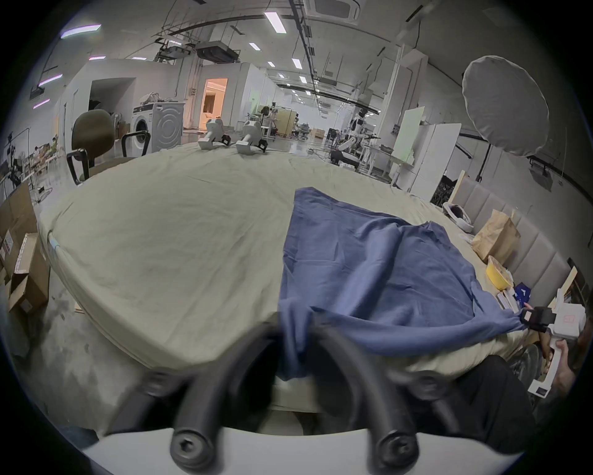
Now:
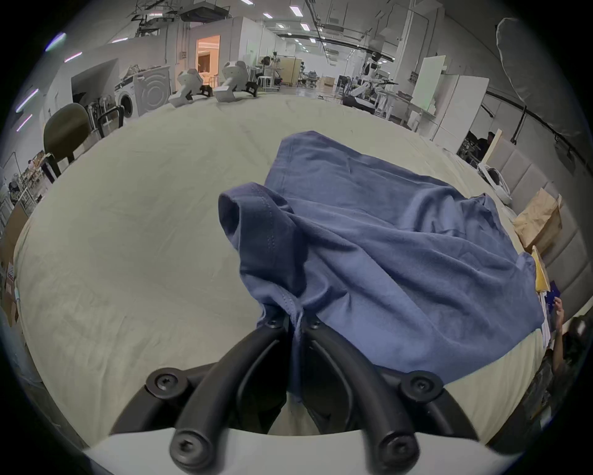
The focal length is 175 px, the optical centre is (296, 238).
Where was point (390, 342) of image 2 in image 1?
[349, 263]
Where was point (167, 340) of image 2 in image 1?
[260, 255]
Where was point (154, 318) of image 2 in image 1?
[252, 248]
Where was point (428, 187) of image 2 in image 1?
[378, 218]
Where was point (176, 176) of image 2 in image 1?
[241, 200]
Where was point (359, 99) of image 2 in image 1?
[346, 153]
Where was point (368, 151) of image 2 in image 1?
[343, 199]
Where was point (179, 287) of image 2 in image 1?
[263, 239]
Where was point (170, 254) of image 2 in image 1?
[254, 229]
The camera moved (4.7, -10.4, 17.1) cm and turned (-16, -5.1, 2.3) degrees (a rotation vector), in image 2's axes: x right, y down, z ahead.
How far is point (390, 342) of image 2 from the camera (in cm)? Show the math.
Same point in image 1: (349, 263)
Lens distortion: too large to triangulate
Depth: about 8.7 cm
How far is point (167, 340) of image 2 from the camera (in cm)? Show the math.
Same point in image 1: (260, 255)
Lens distortion: too large to triangulate
Depth: about 7.3 cm
